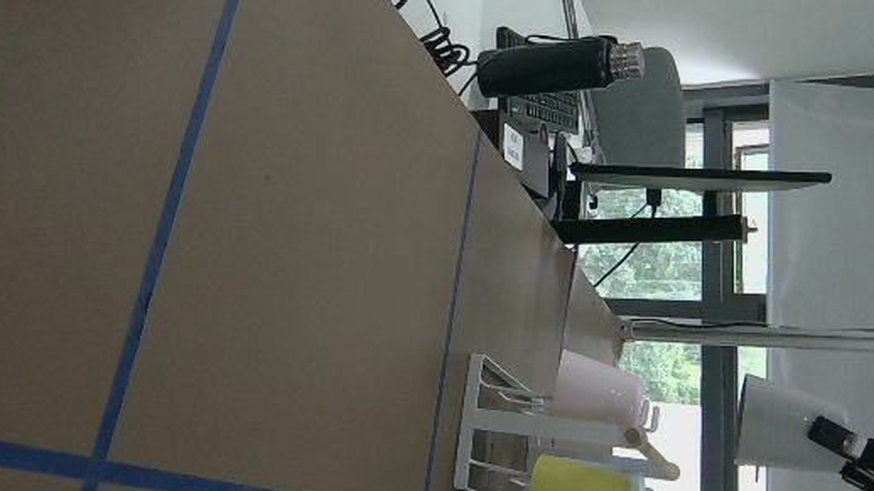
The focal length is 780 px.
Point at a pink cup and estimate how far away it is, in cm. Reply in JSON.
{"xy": [596, 392], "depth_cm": 75.4}
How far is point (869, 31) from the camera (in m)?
2.56
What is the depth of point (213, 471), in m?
0.45
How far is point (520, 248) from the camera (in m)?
0.96
